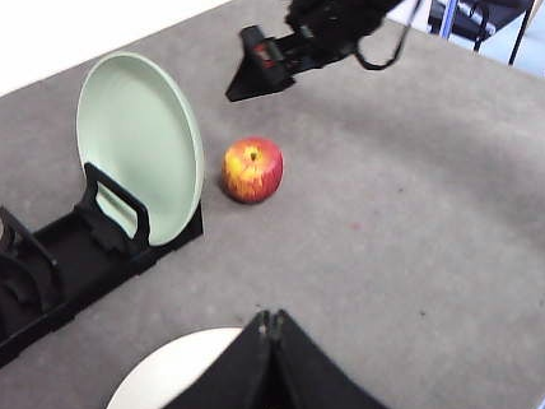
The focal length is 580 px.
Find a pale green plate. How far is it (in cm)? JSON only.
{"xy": [136, 125], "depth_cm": 62.0}
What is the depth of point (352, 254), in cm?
63.7
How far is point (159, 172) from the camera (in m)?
0.613
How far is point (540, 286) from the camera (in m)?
0.609
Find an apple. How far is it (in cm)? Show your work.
Pixel: (252, 159)
Edge pixels: (252, 136), (252, 201)
Span in the image = 201 - 136 = 65 px
Physical span ≈ 7.6 cm
Distance from the camera = focal length * physical span / span in the image = 580 * 7.6 / 65 = 67.8 cm
